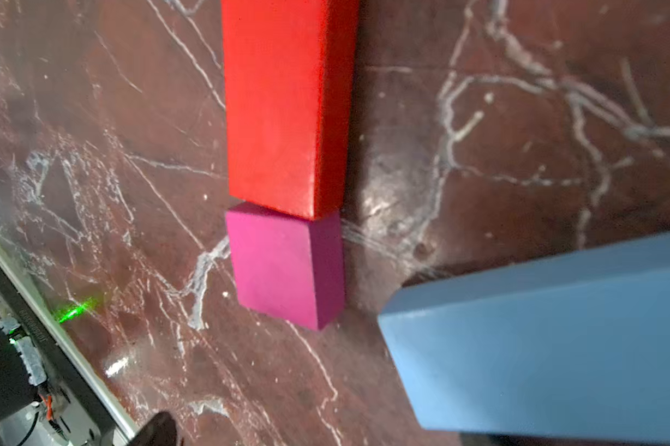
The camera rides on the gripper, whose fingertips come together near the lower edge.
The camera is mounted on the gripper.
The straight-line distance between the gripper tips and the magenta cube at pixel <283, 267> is 0.040 m.
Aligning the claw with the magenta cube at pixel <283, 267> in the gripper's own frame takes 0.010 m left and 0.033 m up.
